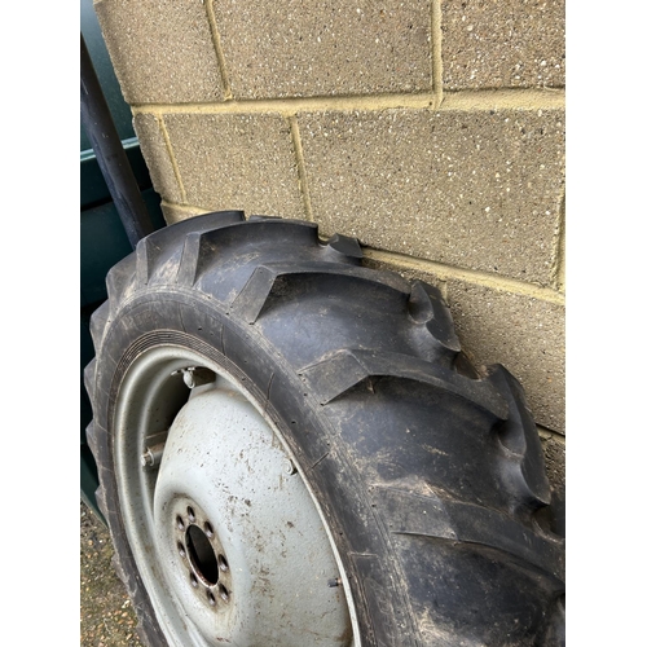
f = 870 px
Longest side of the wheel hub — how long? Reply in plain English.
It's 0.2 m long.
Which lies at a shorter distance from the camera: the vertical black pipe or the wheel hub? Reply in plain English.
The wheel hub is the nearer one.
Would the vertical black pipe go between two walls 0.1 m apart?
Yes.
